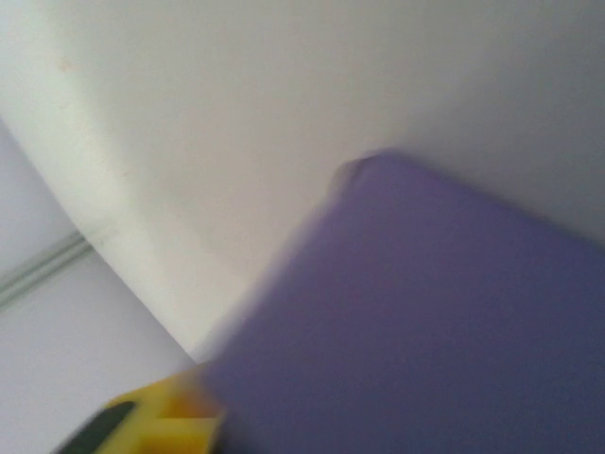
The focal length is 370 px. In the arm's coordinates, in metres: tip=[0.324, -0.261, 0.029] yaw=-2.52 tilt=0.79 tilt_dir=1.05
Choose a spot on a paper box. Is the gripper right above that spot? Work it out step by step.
Paper box: pixel (425, 323)
Spot straight below the gripper: (358, 311)
Error right in the picture ≈ 0.022 m
Error up in the picture ≈ 0.037 m (measured parallel to the ground, though from here the point appears below the landing spot)
Picture right, in the arm's axes = (cos(yaw), sin(yaw)) = (cos(-2.52), sin(-2.52)) = (-0.813, -0.582)
Picture up, in the arm's axes = (-sin(yaw), cos(yaw)) = (0.582, -0.813)
Move = error right · picture right + error up · picture up = 0.022 · (-0.813, -0.582) + 0.037 · (0.582, -0.813) = (0.004, -0.043) m
New position = tip + move = (0.324, -0.261) + (0.004, -0.043) = (0.328, -0.304) m
Length of the move = √(0.004² + (-0.043)²) = 0.043 m
Lined up (within 0.02 m)? 0.043 ≥ 0.02, so no
